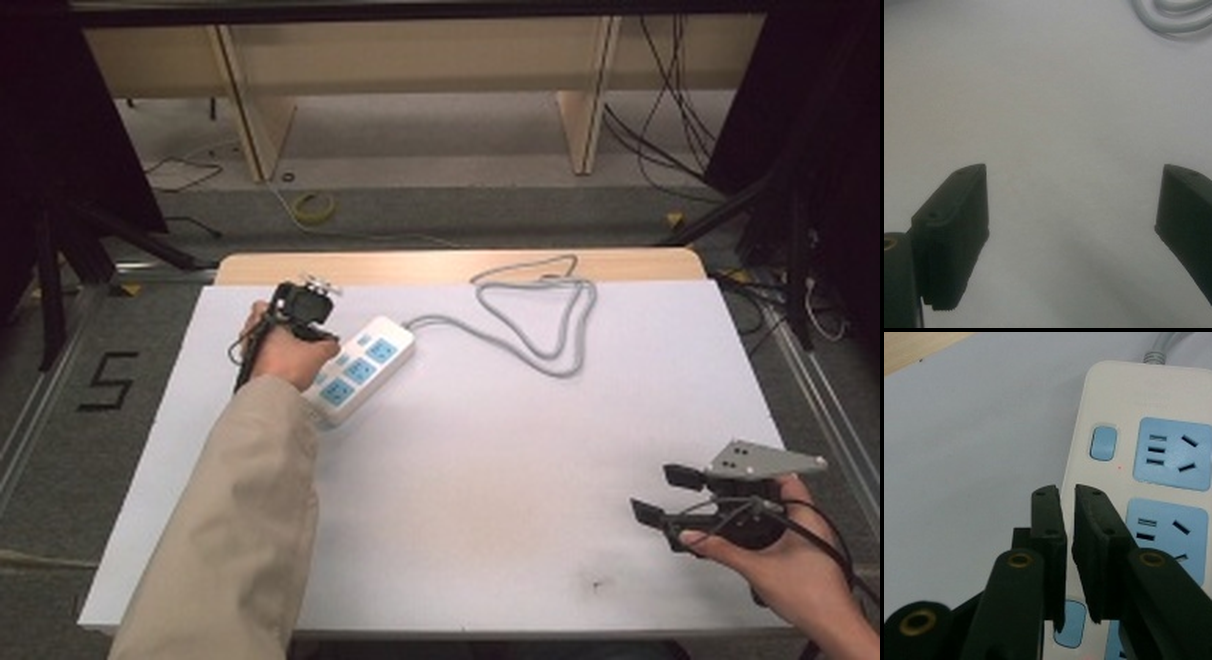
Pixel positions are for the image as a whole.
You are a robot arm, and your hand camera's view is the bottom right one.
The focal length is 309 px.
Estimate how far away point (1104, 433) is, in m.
0.152
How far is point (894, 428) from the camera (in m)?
0.209
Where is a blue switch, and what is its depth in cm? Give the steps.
Location: (1103, 442)
Edges: (1091, 441), (1113, 445)
Span in the image = √((1113 - 1091)² + (445 - 441)²) = 22 px
Real span ≈ 1.1 cm
Depth = focal length · real span / span in the image = 309 · 1.1 / 22 = 15.5 cm
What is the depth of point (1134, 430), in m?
0.150
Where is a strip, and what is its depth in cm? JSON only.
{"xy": [1148, 397], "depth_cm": 15.5}
